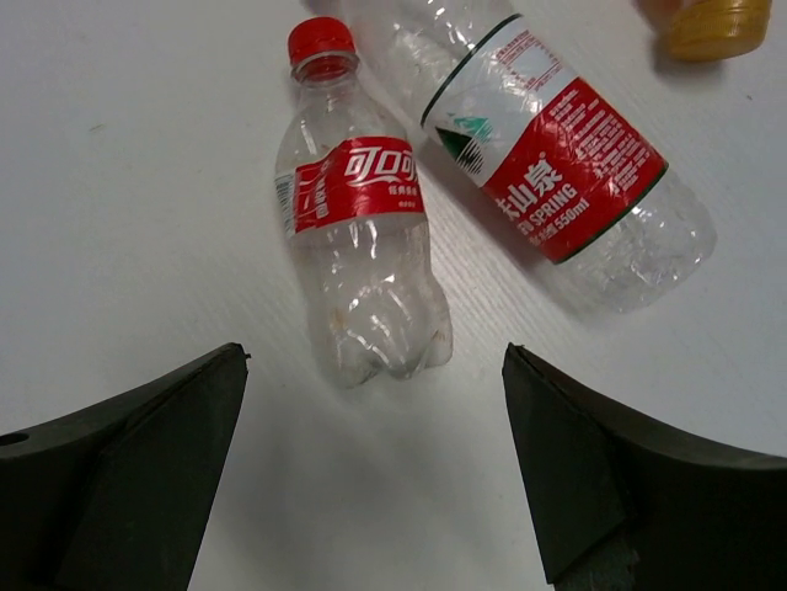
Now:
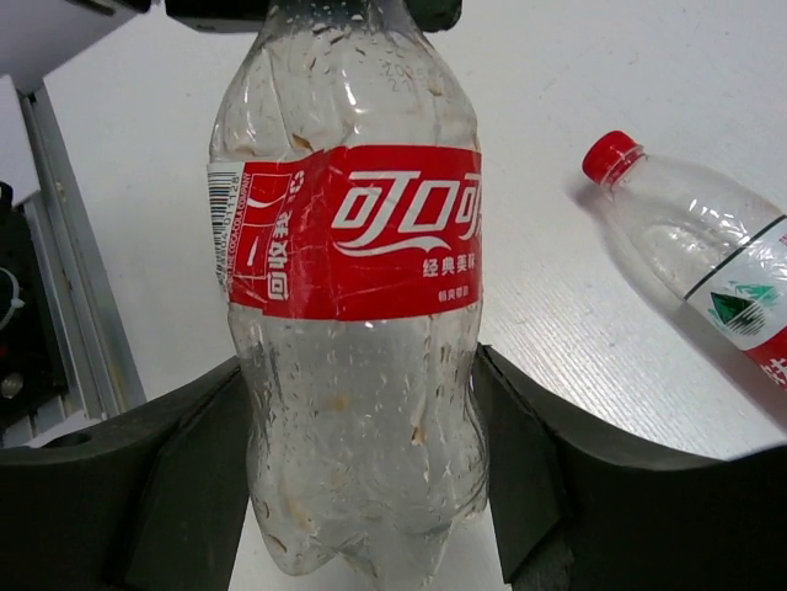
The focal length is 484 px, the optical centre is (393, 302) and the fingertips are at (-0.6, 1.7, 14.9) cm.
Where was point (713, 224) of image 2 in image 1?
[444, 30]
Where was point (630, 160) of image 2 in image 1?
out of view
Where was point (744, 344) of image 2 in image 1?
[476, 181]
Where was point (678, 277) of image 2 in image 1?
[415, 98]
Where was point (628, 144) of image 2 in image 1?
out of view
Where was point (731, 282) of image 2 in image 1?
[449, 114]
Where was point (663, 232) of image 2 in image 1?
[403, 43]
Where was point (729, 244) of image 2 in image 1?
[459, 50]
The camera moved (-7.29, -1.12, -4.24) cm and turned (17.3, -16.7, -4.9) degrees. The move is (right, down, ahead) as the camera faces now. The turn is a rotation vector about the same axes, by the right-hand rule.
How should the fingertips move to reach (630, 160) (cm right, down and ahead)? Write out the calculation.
Match in image 1: out of view, so can't triangulate
Depth ≈ 28.5 cm
Right of the camera ≈ 14.1 cm
Down from the camera ≈ -8.5 cm
Offset = (right, down, depth) - fingertips = (14.1, -8.5, 28.5) - (-0.6, 1.7, 14.9) = (14.7, -10.2, 13.6) cm
Between the fingers? no
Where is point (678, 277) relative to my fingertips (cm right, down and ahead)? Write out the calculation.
Match in image 1: (415, 98)
Lens distortion: small
Without the rotation = (415, 98) rotated by (-17.3, 16.7, 4.9) degrees = (567, 257)
Disparity in x = 567 - 678 = -111 px
Pixels from centre = 567 - 393 = 174 px
Depth = (focal length · move right - pixels from centre · move ahead) / disparity = (484 · (-7.29) - 174 · (-4.24)) / (-111) = (-3528.36 - (-737.76)) / (-111) = -2790.6 / (-111) = 25.1 cm
Right of the camera = (x - centre x) · depth / focal length = (678 - 393) · 25.1 / 484 = 14.8 cm
Down from the camera = (y - centre y) · depth / focal length = (277 - 302) · 25.1 / 484 = -1.3 cm
Offset = (right, down, depth) - fingertips = (14.8, -1.3, 25.1) - (-0.6, 1.7, 14.9) = (15.4, -3.0, 10.2) cm
Between the fingers? no
